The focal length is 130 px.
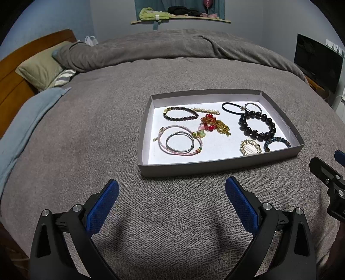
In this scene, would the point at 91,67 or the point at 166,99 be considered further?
the point at 91,67

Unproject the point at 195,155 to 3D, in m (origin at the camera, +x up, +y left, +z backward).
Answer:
(-0.022, -0.037, -0.207)

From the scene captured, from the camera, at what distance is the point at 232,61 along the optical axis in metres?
0.556

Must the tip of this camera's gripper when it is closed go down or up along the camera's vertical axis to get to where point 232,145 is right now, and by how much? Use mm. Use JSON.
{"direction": "up", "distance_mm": 31}

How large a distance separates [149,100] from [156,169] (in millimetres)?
173

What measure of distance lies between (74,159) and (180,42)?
29.02 inches

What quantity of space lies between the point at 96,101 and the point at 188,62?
17.41 inches

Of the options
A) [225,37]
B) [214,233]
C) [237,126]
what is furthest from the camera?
[225,37]

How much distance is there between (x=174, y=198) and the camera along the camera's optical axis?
15.9cm

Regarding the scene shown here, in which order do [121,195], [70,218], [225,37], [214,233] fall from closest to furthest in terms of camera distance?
[70,218], [214,233], [121,195], [225,37]

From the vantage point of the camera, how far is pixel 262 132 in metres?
0.223

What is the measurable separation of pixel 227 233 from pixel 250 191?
0.220 ft

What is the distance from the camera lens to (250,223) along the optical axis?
0.060m

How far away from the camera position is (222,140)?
0.223 meters

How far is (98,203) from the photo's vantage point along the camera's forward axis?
72 millimetres

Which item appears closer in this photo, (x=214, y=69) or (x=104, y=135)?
(x=104, y=135)

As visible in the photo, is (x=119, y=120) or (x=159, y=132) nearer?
(x=159, y=132)

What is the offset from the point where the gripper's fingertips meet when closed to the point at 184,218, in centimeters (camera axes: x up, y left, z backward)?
(-5.7, -1.5, -1.0)

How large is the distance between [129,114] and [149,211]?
0.746 ft

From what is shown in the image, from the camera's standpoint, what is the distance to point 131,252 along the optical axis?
10.8cm

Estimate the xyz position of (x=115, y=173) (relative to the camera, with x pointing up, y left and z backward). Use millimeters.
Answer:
(-49, 91, -193)

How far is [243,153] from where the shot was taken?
198 millimetres

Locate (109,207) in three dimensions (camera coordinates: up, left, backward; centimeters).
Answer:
(-5.1, 4.9, -8.6)

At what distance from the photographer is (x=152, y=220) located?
5.53 inches

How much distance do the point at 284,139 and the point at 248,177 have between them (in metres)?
0.134

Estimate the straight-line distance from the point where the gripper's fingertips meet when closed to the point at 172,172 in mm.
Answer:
41

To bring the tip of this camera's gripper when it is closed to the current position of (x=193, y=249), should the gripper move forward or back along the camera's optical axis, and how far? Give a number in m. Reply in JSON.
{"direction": "back", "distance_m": 0.020}
